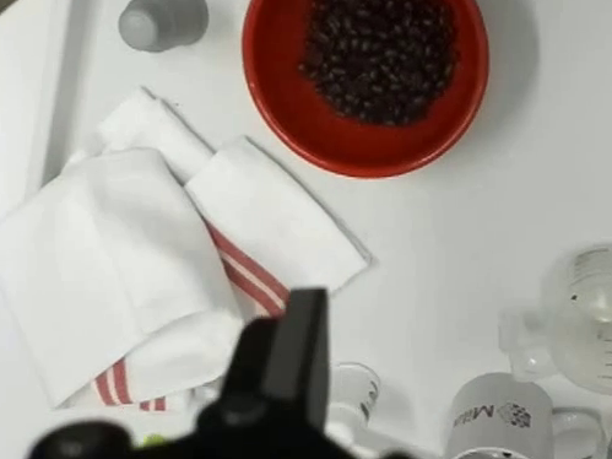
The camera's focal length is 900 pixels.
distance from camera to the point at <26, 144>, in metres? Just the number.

0.75

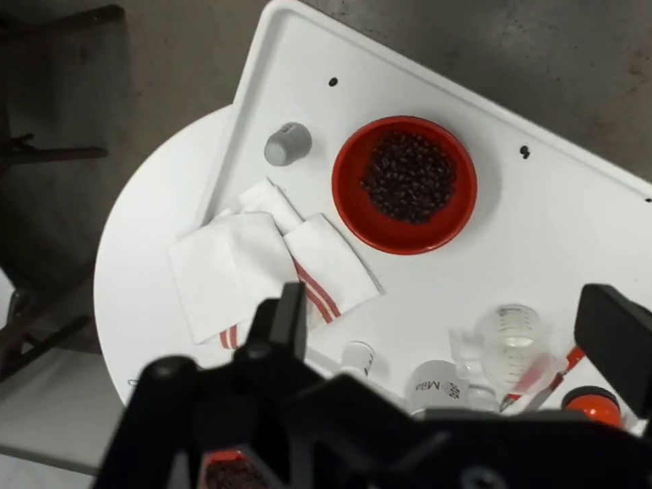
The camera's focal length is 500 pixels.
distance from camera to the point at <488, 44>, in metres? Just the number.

1.20

